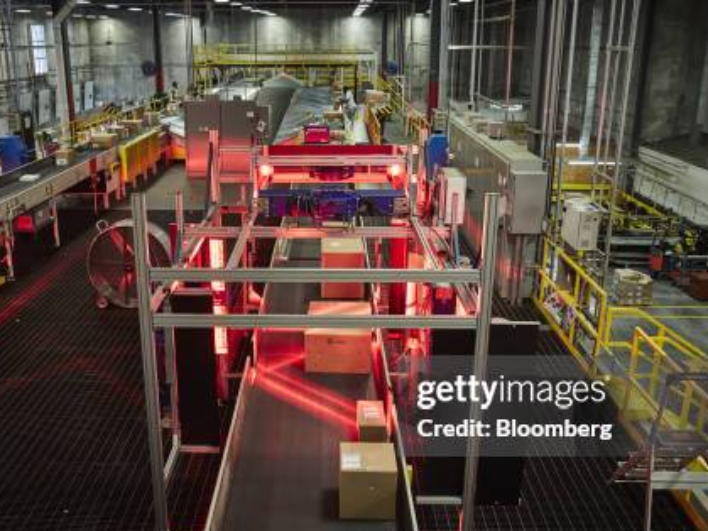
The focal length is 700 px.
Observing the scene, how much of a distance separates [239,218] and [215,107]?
15.5 ft

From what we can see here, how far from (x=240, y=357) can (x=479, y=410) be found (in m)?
5.36

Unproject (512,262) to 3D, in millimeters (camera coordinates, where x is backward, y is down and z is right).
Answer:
(-11502, -33, 2537)

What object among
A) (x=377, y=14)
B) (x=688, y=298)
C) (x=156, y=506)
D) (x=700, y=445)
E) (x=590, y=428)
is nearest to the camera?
(x=156, y=506)

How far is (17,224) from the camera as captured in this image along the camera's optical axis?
48.3 feet

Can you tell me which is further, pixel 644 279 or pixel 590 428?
pixel 644 279

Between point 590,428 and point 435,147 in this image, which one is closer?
point 590,428

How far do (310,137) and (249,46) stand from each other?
25.3 m

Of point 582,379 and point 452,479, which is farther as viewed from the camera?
point 582,379

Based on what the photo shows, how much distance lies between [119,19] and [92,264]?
3550cm

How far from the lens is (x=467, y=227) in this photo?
15100 mm

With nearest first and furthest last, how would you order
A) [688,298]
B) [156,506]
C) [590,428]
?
[156,506] → [590,428] → [688,298]

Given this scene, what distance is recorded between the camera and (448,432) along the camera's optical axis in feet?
21.9

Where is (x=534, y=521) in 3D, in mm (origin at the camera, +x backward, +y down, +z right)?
(-6184, 2240, 1574)

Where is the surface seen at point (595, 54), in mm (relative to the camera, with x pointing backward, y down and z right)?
(-26813, -7713, 8833)

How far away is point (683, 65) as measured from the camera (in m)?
23.8

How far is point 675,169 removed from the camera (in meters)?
20.3

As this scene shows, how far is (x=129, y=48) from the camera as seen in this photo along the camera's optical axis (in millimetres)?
41425

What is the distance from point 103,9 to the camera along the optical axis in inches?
1435

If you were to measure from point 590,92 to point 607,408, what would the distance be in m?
20.3

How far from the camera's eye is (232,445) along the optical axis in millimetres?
5252

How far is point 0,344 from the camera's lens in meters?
9.48

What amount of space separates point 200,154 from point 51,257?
379cm
